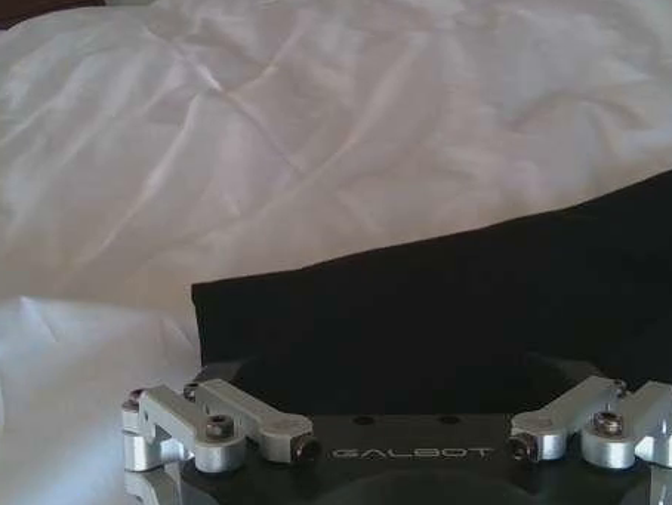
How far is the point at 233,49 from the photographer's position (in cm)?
77.5

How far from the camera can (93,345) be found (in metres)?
0.26

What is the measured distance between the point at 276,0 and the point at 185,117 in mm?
565

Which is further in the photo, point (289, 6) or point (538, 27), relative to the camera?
point (289, 6)

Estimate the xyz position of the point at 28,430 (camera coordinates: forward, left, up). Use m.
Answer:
(0.227, 0.115, -0.067)

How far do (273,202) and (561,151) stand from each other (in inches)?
8.01

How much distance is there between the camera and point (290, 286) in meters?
0.27

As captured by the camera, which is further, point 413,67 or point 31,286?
point 413,67

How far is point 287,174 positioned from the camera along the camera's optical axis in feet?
1.39

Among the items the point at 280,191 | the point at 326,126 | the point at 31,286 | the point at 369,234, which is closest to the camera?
the point at 31,286

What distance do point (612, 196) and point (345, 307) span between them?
0.17 metres

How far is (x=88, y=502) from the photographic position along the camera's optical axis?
20.7 cm

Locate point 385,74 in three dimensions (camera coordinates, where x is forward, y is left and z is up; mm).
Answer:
(584, -51, 180)

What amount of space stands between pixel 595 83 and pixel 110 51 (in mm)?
664

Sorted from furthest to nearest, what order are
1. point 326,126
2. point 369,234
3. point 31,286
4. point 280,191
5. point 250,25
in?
1. point 250,25
2. point 326,126
3. point 280,191
4. point 369,234
5. point 31,286

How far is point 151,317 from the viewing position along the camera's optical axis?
0.28 meters

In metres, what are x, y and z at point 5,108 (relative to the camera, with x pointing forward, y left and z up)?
(0.705, 0.394, 0.172)

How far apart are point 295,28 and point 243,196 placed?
0.51 m

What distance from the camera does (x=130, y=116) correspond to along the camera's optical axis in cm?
59.0

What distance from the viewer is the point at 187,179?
445 millimetres

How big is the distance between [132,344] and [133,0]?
332.0cm

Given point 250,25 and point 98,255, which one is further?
point 250,25

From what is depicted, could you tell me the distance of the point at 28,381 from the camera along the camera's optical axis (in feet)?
0.80
